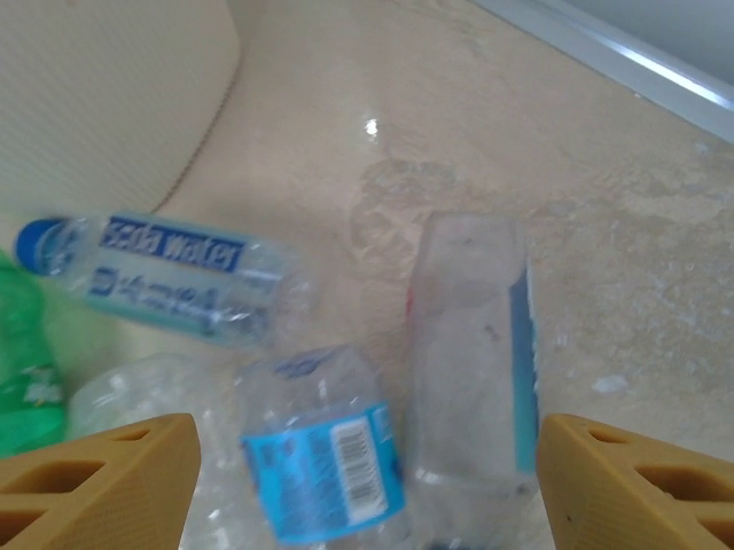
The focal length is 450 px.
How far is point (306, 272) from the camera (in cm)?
26.1
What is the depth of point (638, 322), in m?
0.227
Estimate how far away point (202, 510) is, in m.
0.218
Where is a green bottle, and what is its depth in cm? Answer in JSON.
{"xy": [31, 392], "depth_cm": 21.4}
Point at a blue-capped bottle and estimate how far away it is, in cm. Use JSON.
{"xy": [223, 287], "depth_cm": 19.9}
